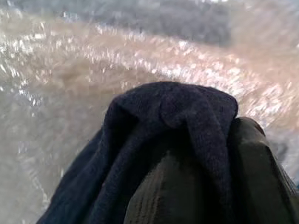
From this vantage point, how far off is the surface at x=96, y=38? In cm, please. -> 23.8 centimetres
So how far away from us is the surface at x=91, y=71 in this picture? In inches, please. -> 9.4 inches
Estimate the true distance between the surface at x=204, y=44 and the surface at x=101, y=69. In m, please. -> 0.083 metres
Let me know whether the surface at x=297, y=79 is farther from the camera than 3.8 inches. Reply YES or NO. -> YES
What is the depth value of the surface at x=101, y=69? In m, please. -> 0.238 metres
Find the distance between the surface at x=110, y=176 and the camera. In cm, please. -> 9.7 centimetres
